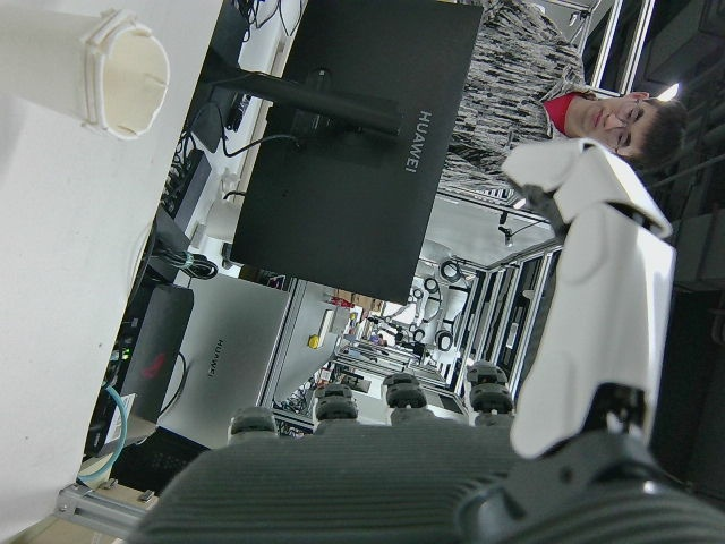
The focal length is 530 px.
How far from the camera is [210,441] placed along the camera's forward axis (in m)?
0.972

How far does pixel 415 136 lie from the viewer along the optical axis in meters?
0.871

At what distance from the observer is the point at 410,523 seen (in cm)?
12.2

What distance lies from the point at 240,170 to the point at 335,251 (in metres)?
0.409

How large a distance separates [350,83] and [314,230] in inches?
10.48

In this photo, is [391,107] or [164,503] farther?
[391,107]

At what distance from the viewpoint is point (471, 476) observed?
0.348 feet

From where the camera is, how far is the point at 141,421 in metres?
0.866

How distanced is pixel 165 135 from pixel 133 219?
11.1 centimetres

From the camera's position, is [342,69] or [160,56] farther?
[342,69]

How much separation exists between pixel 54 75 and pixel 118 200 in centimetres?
27.5

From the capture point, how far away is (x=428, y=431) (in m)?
0.126

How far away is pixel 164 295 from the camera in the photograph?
0.821m

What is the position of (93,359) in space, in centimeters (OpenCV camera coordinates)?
(-32.2, 10.0, 62.5)

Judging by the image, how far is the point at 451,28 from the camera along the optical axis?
897 millimetres

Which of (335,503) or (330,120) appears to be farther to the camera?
(330,120)

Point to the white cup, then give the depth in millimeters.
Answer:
(95, 68), 314 millimeters

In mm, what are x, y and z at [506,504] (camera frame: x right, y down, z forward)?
(26, 42, 97)
